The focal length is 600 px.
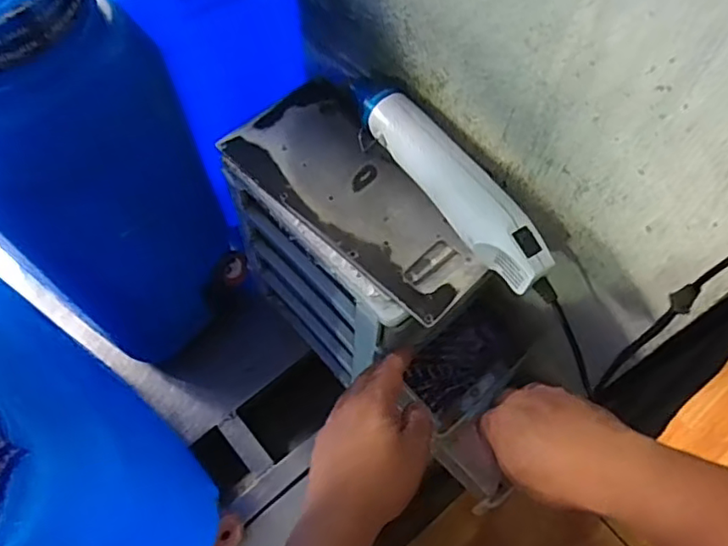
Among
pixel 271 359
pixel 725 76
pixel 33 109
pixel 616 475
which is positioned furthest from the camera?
pixel 271 359

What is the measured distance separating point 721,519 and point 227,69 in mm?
532

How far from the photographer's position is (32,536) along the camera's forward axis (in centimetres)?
26.6

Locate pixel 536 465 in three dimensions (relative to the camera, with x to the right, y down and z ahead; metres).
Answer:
(0.110, 0.122, 0.383)

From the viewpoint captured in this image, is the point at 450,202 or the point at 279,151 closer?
the point at 450,202

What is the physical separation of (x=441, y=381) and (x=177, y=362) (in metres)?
0.31

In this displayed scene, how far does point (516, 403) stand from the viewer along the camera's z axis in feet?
1.40

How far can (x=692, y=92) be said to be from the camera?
311 mm

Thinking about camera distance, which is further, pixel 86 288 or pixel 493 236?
pixel 86 288

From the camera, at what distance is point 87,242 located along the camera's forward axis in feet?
1.55

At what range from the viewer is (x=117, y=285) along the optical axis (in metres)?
0.52

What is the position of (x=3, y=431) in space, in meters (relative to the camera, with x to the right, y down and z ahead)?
(-0.155, 0.068, 0.259)

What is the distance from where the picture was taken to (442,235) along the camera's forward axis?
0.47 m

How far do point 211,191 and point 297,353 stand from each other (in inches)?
9.31

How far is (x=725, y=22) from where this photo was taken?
0.28 m

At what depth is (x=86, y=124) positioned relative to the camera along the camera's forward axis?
1.377 ft

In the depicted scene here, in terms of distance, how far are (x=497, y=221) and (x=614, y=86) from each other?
0.12 metres

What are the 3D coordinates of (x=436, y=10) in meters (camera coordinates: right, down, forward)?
(0.050, -0.184, 0.421)

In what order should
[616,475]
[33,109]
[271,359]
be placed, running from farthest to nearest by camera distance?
[271,359] → [33,109] → [616,475]

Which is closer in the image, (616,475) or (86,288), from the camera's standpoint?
(616,475)

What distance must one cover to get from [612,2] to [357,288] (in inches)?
9.74

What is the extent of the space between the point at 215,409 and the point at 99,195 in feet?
1.03

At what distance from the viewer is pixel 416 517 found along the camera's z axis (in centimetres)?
110.5
